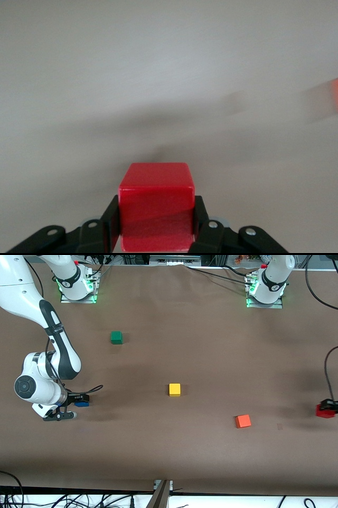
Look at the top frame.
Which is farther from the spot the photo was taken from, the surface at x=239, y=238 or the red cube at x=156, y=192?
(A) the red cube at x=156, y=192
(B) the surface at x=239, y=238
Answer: (A) the red cube at x=156, y=192
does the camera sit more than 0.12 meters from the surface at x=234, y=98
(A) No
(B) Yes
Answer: (B) Yes
